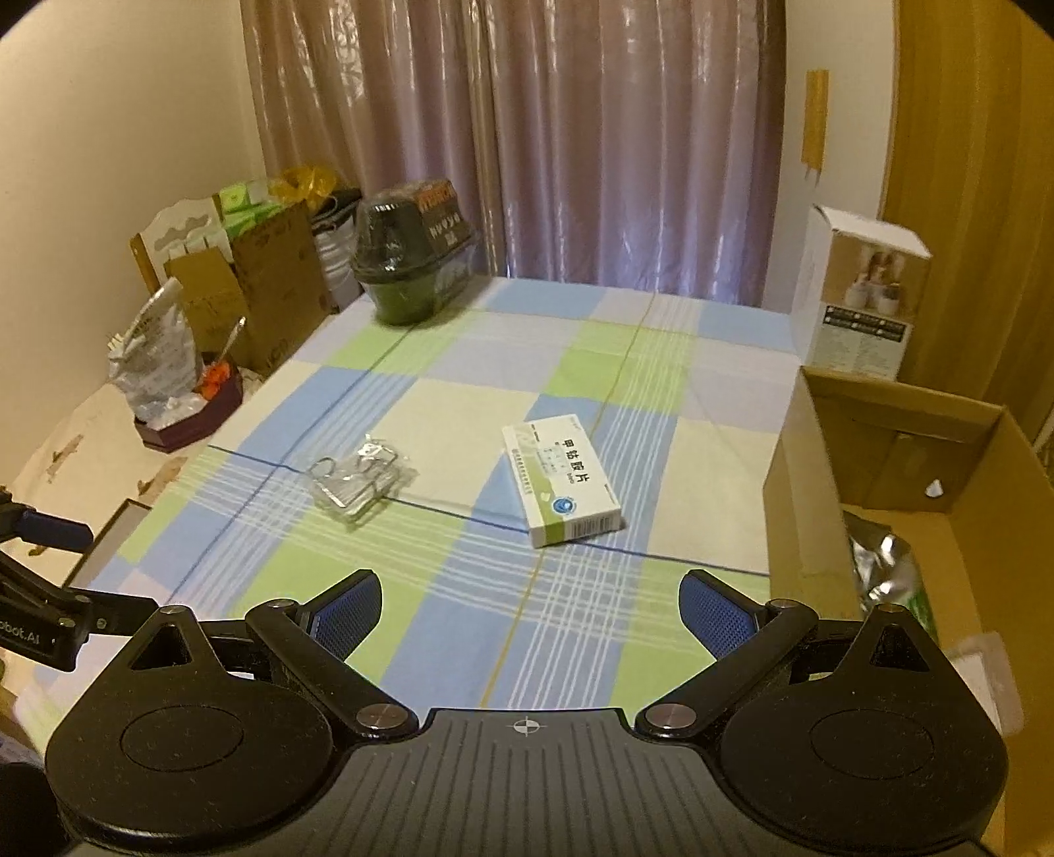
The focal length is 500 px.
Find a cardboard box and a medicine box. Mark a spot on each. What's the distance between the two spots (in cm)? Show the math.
Cardboard box: pixel (801, 502), depth ≈ 27.4 cm
Medicine box: pixel (559, 487), depth ≈ 38.0 cm
Difference in the image plane ≈ 14.6 cm
Depth difference = 38.0 − 27.4 = 10.6 cm
Total distance = √(difference in the image plane² + depth difference²) = √(14.6² + 10.6²) = 18.0 cm
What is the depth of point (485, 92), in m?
1.15
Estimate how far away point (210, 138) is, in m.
1.31
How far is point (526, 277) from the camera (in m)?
1.57
